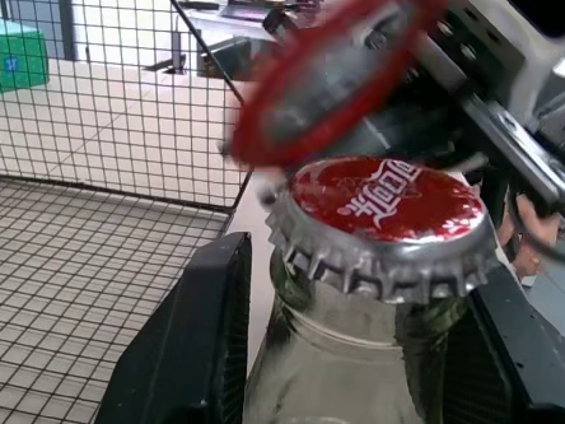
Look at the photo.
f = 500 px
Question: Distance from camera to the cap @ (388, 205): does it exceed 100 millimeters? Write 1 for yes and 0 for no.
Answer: 0

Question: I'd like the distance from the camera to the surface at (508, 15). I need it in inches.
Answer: The surface at (508, 15) sits about 5.6 inches away.

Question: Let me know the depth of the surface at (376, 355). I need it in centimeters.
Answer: 7.3 centimeters from the camera.

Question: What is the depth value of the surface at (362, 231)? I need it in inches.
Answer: About 2.7 inches.

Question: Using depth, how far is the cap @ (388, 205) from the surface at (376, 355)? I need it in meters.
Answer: roughly 0.022 meters

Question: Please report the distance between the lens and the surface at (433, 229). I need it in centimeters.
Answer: Looks like 7.0 centimeters.

